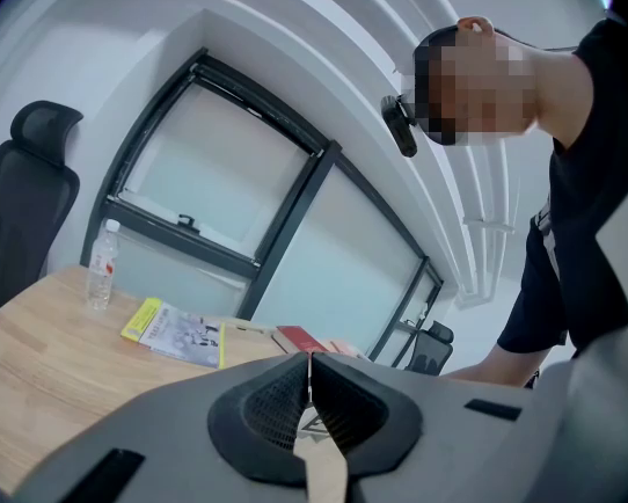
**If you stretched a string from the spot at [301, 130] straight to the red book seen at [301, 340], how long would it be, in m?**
1.070

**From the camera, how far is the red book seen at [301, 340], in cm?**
65.7

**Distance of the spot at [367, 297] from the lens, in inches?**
63.6

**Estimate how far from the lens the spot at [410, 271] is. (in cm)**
195.4

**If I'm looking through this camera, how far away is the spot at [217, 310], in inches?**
36.3

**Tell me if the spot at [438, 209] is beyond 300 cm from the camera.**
no

